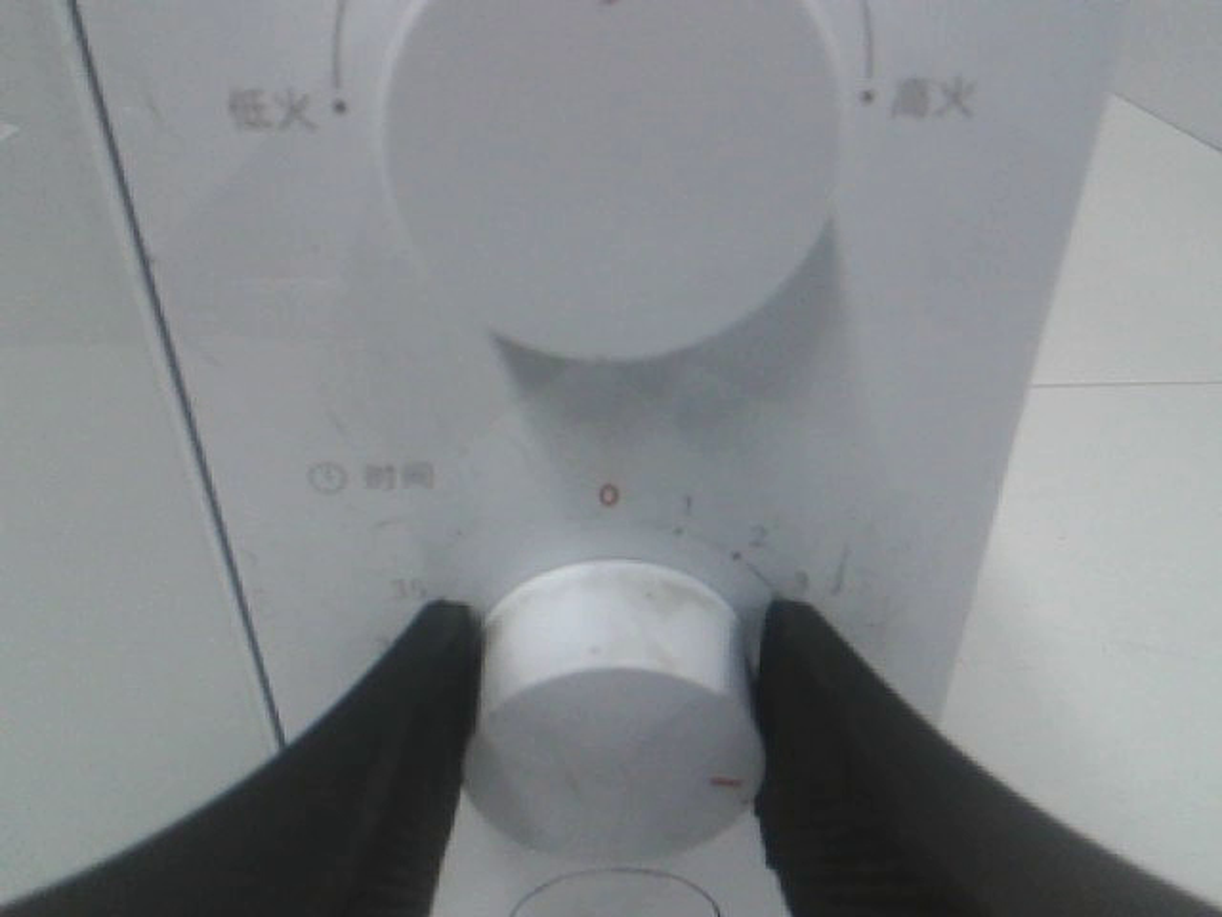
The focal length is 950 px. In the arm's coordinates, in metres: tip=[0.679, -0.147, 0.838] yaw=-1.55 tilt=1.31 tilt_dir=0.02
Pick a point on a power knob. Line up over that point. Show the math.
Power knob: at (606, 163)
Going straight down, the gripper lands at: (613, 670)
Error right in the picture ≈ -0.001 m
Error up in the picture ≈ -0.006 m (as if seen from straight overhead; perspective puts the point's pixel above the landing spot)
Picture right, in the arm's axes = (cos(yaw), sin(yaw)) = (cos(-1.55), sin(-1.55)) = (0.021, -1.000)
Picture up, in the arm's axes = (-sin(yaw), cos(yaw)) = (1.000, 0.021)
Move = error right × picture right + error up × picture up = -0.001 × (0.021, -1.000) + (-0.006) × (1.000, 0.021) = (-0.006, 0.001) m
New position = tip + move = (0.679, -0.147) + (-0.006, 0.001) = (0.673, -0.146) m
Length of the move = √((-0.006)² + 0.001²) = 0.006 m
Already lined up (within 0.02 m)? 0.006 < 0.02, so yes
